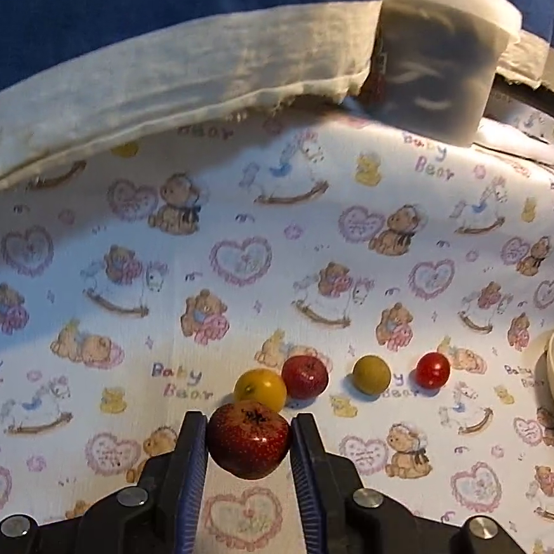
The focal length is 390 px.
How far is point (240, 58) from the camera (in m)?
0.13
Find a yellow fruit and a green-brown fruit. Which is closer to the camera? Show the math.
Yellow fruit: at (261, 388), depth ~ 19.5 cm
Green-brown fruit: at (370, 373), depth ~ 22.1 cm
Depths: 19.5 < 22.1
Closer to the camera: yellow fruit
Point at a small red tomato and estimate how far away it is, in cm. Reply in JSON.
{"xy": [433, 368], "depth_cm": 22.9}
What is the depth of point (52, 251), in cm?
21.1
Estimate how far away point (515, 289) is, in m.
0.26
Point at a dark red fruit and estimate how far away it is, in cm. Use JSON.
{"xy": [248, 447], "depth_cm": 10.7}
